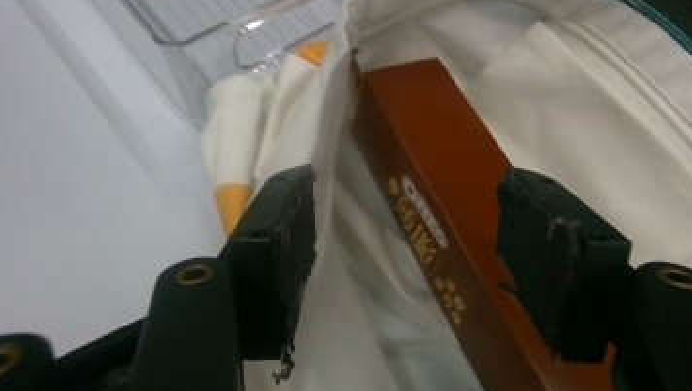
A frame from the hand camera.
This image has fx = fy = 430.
[request] Measure point 169,219 to the orange box at pixel 431,190, straight line. A rough figure will do.
[reply] 150 mm.
[request] Depth estimate for point 356,341, please. A rough figure will do.
[reply] 188 mm.
[request] What depth does the camera see the orange box at pixel 431,190 at? A rough figure will do.
[reply] 193 mm.
[request] Does point 169,219 fall at a range of less than 500 mm from the camera? Return a boolean.
[reply] True
[request] What's the length of the vector from point 616,192 to point 612,204? A rough figure will do.
[reply] 7 mm.
[request] What depth would a depth sensor at the camera report for point 612,204? A rough figure will do.
[reply] 232 mm.
